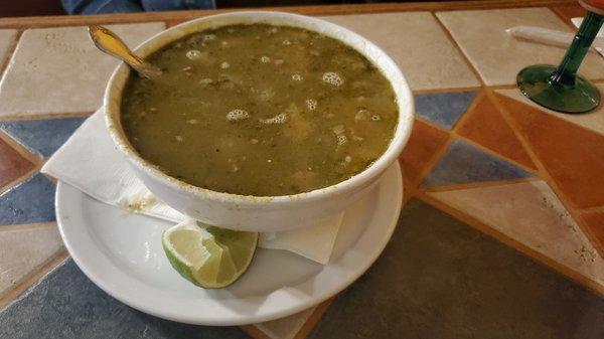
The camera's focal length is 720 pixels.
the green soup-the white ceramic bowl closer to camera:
the white ceramic bowl
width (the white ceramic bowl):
139 millimetres
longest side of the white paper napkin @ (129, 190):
159 millimetres
